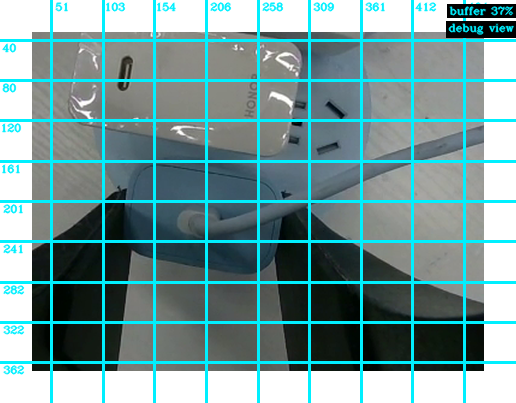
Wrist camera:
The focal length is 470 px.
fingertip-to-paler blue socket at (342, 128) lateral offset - right by 52 mm
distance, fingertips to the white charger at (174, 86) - 49 mm
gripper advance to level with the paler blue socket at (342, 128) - 38 mm
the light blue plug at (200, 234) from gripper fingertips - 29 mm
